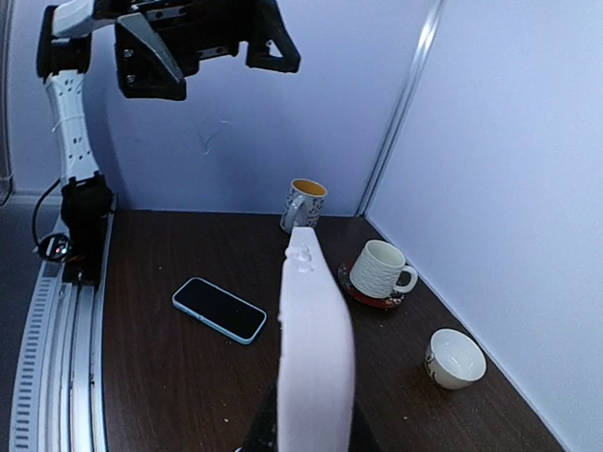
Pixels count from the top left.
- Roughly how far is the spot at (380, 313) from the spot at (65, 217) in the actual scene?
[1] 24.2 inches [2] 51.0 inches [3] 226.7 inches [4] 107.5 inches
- 1
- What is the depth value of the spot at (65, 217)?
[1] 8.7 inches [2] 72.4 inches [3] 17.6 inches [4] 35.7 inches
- 3
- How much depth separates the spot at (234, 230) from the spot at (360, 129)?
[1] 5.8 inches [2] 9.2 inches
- 1
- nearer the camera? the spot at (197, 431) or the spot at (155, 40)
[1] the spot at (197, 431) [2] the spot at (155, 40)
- 2
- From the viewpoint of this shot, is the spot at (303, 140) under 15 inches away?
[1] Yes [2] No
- 2
